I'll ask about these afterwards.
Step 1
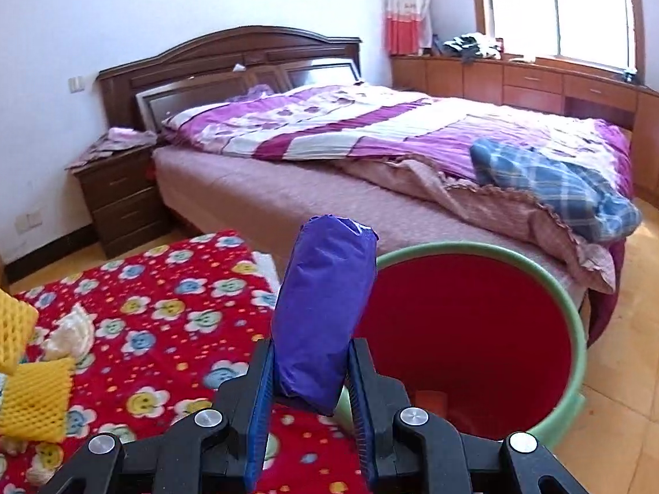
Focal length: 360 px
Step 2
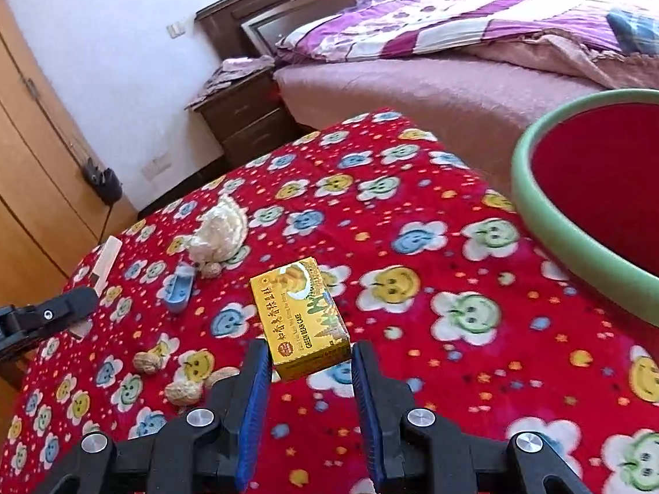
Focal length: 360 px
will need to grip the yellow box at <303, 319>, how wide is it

0.026 m

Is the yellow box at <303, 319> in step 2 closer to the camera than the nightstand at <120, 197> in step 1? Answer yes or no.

yes

